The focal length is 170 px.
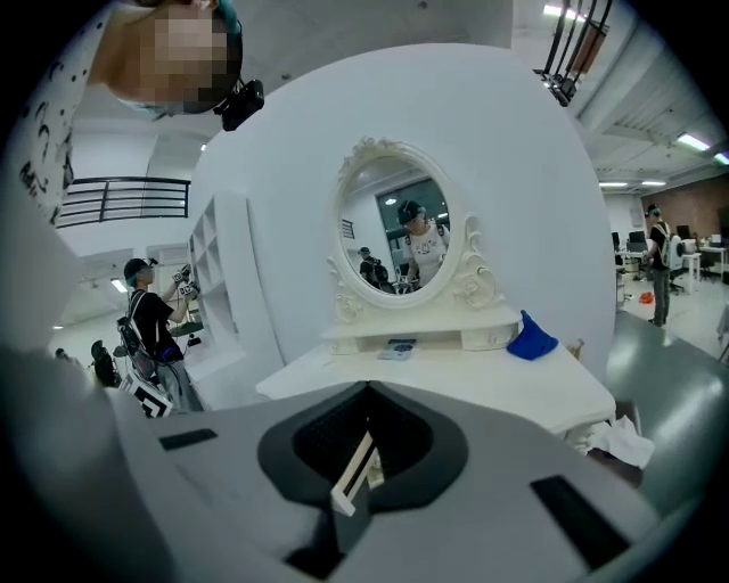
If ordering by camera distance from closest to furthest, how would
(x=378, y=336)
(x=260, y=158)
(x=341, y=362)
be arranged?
(x=341, y=362)
(x=378, y=336)
(x=260, y=158)

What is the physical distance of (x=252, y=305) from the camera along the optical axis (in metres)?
1.030

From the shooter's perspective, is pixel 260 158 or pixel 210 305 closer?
pixel 260 158

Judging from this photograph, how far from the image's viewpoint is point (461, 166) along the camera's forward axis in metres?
0.480

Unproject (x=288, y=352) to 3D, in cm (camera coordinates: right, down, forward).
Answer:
(-54.5, 40.6, 110.8)

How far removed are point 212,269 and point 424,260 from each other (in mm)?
1429

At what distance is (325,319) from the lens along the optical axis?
0.884 metres

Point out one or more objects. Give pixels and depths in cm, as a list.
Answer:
- tabletop (456, 377): 38.2 cm

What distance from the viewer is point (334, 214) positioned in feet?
2.356

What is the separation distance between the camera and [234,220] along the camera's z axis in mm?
962

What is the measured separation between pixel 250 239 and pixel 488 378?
1.464 metres

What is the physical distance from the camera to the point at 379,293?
701 mm

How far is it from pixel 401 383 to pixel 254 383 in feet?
3.500

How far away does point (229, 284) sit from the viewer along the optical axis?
2.995 ft

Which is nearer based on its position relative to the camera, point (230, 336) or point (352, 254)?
point (352, 254)

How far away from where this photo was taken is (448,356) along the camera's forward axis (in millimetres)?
482

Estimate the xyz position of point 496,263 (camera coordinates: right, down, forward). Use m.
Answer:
(0.434, -0.104, 0.496)

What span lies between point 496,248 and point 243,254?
1387 millimetres
